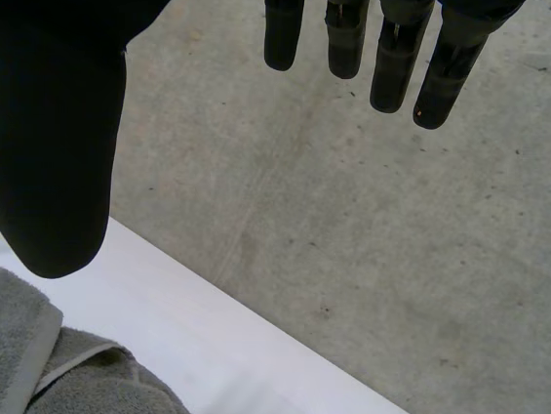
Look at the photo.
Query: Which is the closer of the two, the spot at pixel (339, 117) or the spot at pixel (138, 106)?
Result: The spot at pixel (339, 117), I think.
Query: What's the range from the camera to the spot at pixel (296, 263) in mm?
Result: Close to 692 mm.
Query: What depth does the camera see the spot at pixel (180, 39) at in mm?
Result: 752 mm or so.
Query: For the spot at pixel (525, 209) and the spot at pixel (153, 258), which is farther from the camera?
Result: The spot at pixel (153, 258).
